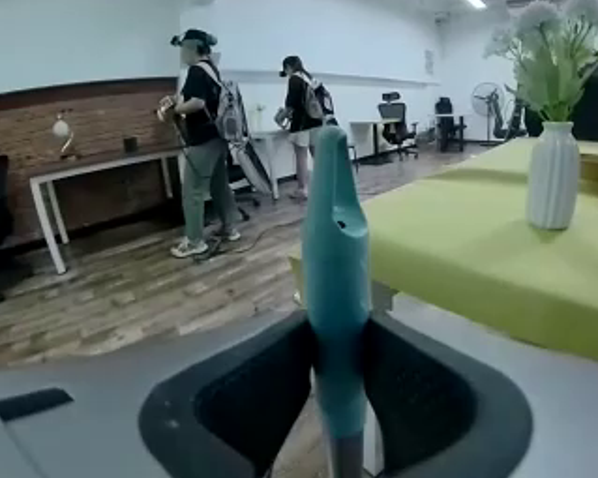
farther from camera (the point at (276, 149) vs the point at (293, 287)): the point at (276, 149)
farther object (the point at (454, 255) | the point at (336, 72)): the point at (336, 72)
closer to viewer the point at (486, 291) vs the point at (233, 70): the point at (486, 291)
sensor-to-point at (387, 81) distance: 4.95 m
